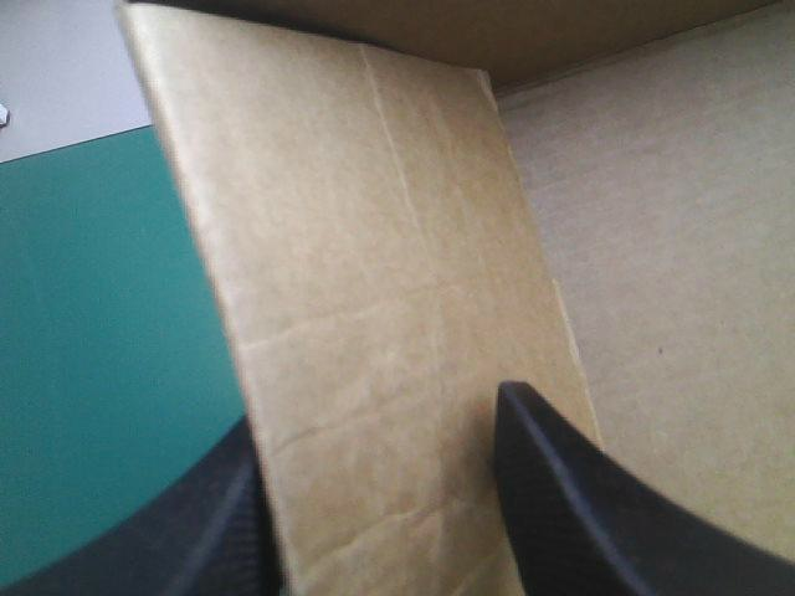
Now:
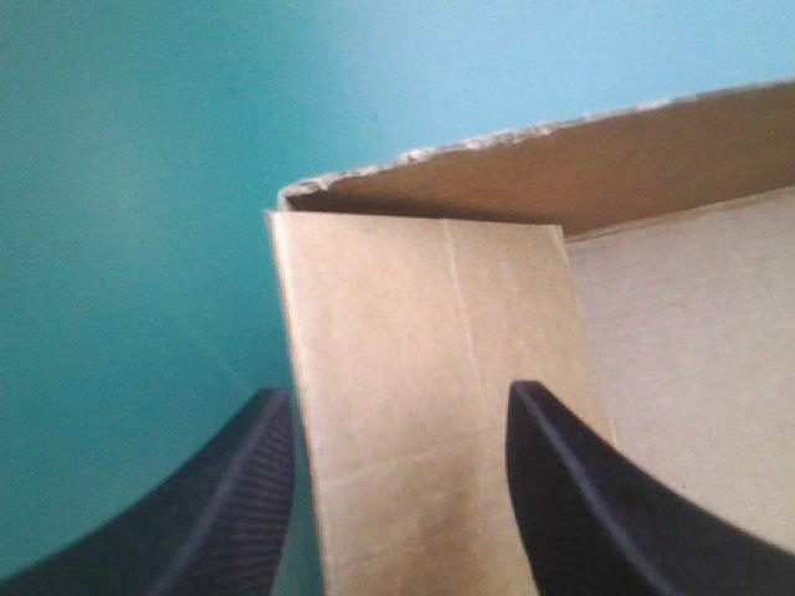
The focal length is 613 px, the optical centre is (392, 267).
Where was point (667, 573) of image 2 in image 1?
on the gripper
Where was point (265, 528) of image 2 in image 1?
on the gripper
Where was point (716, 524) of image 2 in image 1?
on the gripper
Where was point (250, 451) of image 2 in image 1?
on the gripper
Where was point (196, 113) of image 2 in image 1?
hidden
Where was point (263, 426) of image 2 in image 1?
on the gripper
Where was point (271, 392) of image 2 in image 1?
on the gripper
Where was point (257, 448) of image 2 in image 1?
on the gripper
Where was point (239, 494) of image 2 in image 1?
on the gripper
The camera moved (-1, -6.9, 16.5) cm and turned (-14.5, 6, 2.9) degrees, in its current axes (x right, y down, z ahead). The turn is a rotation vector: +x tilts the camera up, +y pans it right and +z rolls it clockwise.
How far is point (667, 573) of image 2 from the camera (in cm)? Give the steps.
In image 1: it moves with the camera, so can't triangulate
Depth by eye ≈ 6.0 cm
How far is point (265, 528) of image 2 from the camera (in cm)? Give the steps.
In image 1: it moves with the camera, so can't triangulate
Depth by eye ≈ 9.9 cm
